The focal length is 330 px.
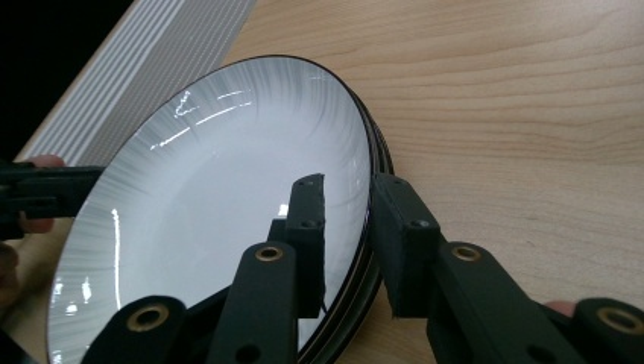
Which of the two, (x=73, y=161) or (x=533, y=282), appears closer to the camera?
(x=533, y=282)

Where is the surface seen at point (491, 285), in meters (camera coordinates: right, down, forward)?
(0.031, 0.019, 0.061)

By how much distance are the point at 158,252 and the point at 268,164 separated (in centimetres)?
8.2

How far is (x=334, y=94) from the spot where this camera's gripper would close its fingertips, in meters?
0.054

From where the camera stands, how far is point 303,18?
0.912ft

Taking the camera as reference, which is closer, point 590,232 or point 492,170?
point 590,232

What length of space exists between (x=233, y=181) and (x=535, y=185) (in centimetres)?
14.7

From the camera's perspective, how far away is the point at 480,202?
5.59 inches

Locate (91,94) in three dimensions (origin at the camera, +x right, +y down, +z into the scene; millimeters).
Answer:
(-294, -112, 420)

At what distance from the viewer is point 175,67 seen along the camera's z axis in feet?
1.130

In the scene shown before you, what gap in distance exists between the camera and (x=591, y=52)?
0.152 meters

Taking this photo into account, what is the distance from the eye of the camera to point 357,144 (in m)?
0.124

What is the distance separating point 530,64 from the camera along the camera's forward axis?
16.3cm

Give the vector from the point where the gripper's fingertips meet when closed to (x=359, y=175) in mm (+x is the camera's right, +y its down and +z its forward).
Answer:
(5, -9, 8)

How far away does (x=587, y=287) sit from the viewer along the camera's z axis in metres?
0.113

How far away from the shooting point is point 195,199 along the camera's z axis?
19.5 centimetres

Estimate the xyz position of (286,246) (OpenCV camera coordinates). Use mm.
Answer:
(-8, 14, 71)

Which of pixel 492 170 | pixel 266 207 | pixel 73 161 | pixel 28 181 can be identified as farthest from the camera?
pixel 73 161

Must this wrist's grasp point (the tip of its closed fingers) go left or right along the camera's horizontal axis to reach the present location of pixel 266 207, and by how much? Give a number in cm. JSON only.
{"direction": "left", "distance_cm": 3.7}

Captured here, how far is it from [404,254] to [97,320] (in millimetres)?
171

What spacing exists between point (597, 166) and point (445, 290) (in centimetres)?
11.0

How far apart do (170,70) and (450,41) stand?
0.924ft

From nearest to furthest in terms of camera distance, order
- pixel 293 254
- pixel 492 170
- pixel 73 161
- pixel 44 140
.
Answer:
pixel 293 254, pixel 492 170, pixel 73 161, pixel 44 140

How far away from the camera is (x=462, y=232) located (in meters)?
0.139

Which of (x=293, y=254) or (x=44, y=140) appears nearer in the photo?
(x=293, y=254)

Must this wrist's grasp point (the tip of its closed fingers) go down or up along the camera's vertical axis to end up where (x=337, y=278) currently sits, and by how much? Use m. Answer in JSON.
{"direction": "down", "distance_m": 0.023}

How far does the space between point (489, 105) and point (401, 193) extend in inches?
4.20
